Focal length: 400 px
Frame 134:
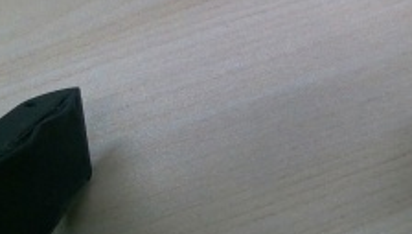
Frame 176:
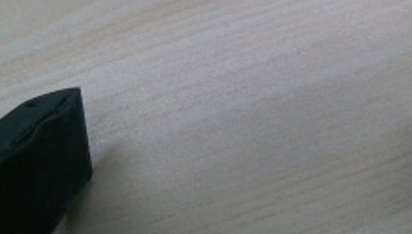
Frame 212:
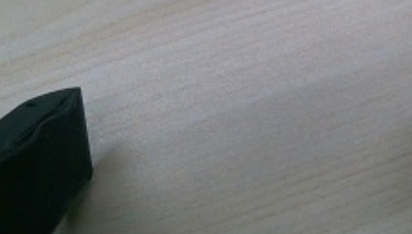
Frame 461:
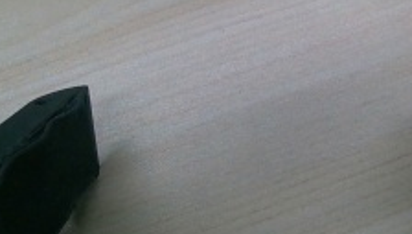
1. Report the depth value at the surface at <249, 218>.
Approx. 3.7 inches
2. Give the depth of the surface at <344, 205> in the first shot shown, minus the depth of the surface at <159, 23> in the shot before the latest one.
-0.9 inches
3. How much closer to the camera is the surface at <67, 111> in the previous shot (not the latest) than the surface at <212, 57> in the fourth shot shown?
1.3 inches
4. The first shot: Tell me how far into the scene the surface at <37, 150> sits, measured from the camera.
Approx. 2.8 inches
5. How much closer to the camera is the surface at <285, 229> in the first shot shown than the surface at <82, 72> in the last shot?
0.9 inches
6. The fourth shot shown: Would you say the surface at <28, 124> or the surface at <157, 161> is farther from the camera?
The surface at <157, 161>
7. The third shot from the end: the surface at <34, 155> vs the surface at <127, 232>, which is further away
The surface at <127, 232>
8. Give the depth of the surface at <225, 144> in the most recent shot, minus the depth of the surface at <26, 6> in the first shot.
-0.8 inches
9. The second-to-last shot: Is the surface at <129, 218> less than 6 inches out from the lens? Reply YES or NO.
YES
